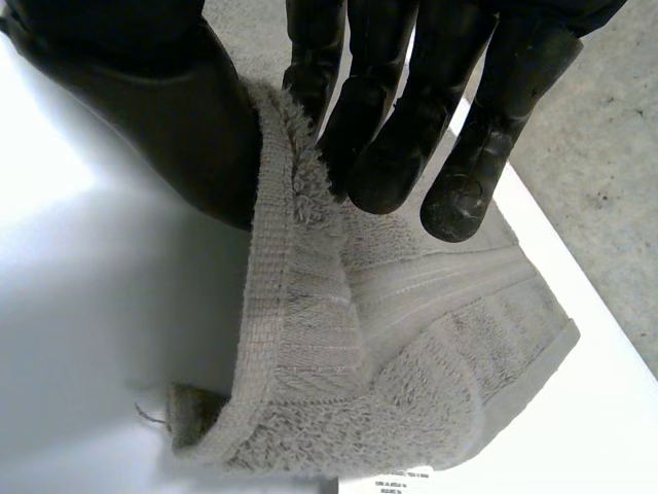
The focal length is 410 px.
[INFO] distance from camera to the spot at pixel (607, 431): 0.329 m
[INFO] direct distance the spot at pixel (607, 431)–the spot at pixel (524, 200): 0.344 m
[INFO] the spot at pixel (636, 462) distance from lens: 0.337 m
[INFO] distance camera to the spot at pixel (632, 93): 0.538 m
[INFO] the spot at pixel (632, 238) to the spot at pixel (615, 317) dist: 0.114 m
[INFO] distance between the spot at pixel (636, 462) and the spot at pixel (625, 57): 0.500 m
